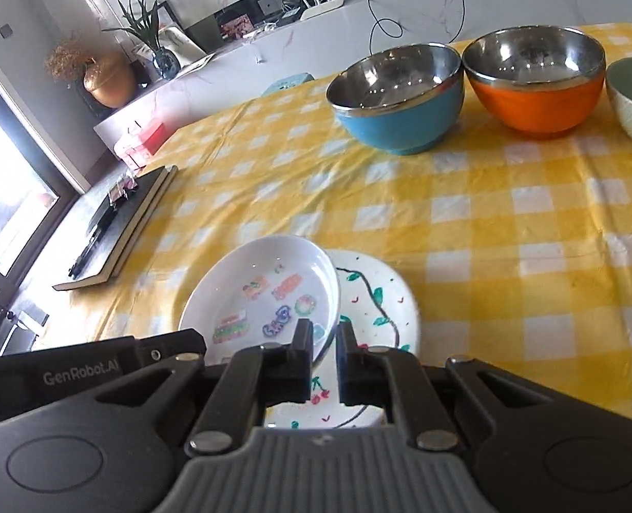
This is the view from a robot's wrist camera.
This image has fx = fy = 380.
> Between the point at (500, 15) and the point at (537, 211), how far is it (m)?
1.355 m or so.
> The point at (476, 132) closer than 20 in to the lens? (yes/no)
Yes.
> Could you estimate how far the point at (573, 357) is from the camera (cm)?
The depth is 16.6 cm.
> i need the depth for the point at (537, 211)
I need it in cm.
Close to 23.4 cm.
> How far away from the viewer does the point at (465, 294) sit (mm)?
The point at (465, 294) sits about 222 mm away.
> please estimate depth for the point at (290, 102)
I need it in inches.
20.9 in or so.
